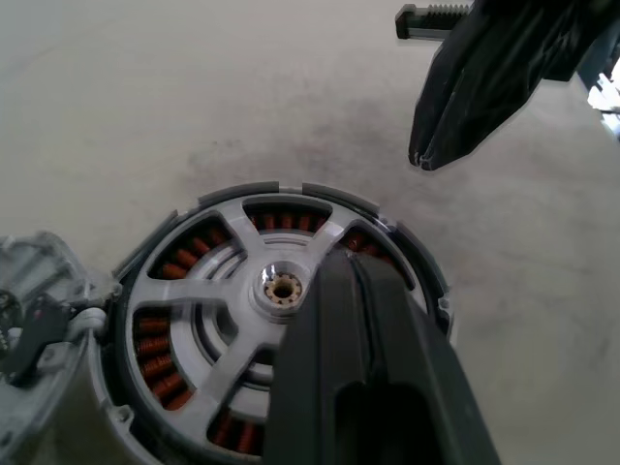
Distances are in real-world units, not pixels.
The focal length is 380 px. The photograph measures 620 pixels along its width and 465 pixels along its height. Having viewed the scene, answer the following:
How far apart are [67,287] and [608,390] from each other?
15.9 centimetres

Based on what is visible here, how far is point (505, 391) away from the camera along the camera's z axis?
10.9cm

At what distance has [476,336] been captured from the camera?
0.391ft

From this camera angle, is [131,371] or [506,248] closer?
[131,371]

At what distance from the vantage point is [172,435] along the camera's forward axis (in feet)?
0.272

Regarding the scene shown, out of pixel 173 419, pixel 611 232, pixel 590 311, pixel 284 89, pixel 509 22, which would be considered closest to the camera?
pixel 173 419

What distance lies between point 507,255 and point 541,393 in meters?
0.053

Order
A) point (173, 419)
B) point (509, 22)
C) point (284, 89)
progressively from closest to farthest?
point (173, 419) → point (509, 22) → point (284, 89)

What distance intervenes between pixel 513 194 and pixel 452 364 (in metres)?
0.131

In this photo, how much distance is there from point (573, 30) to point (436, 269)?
0.291ft

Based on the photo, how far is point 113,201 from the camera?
0.153m

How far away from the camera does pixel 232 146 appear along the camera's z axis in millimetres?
183

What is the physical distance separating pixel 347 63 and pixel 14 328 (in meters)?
0.229

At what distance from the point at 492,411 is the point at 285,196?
9.0 centimetres

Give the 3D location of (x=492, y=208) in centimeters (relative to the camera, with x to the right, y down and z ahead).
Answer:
(7.8, -1.2, 16.1)

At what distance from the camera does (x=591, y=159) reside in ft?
0.616

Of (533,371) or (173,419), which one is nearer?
(173,419)

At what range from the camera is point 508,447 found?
0.099 metres

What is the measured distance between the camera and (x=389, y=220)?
129 mm

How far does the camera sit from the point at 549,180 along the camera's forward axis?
0.573 feet

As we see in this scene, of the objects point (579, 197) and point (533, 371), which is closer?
point (533, 371)

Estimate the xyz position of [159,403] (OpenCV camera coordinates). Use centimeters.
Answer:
(-3.5, 3.9, 8.7)

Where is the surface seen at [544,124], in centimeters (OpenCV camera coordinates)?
(13.1, -6.2, 20.7)
